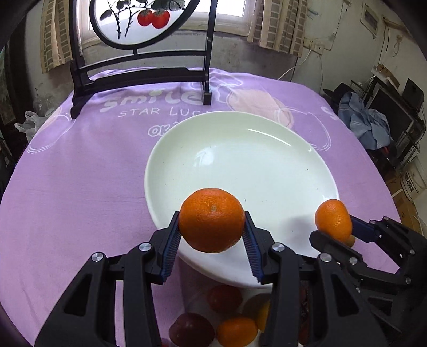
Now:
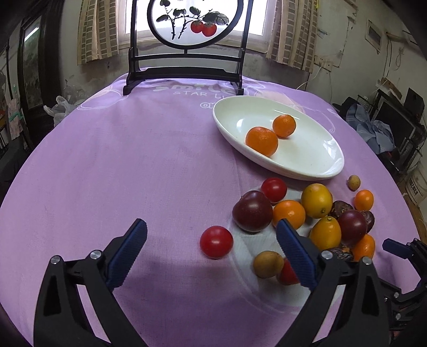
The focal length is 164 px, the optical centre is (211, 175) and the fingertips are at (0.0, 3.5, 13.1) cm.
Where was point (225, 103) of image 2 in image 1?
[175, 133]
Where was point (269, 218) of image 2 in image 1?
[211, 339]
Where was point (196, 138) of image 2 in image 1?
[132, 205]
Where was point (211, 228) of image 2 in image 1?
out of view
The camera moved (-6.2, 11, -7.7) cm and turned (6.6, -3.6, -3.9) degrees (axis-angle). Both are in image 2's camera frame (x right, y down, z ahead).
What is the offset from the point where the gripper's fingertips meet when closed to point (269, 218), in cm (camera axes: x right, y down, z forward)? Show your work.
Match in image 1: (211, 339)
Lens distortion: too large to triangulate
Estimated depth ≈ 14.3 cm
Right of the camera ≈ 5.5 cm
Down from the camera ≈ 4.0 cm
Offset = (right, down, depth) - fingertips = (5.5, 4.0, 14.3) - (0.0, 3.5, 13.1) = (5.5, 0.5, 1.2) cm
Would closing now pinch that exact spot? no
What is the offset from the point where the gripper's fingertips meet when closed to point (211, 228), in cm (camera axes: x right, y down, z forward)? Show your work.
Match in image 1: out of view, so can't triangulate
Estimated depth ≈ 13.3 cm
Right of the camera = (x - centre x) · depth / focal length = (211 - 211) · 13.3 / 164 = 0.0 cm
Down from the camera = (y - centre y) · depth / focal length = (228 - 175) · 13.3 / 164 = 4.3 cm
Offset = (right, down, depth) - fingertips = (0.0, 4.3, 13.3) - (0.0, 3.5, 13.1) = (0.0, 0.8, 0.2) cm
Would closing now pinch that exact spot? yes
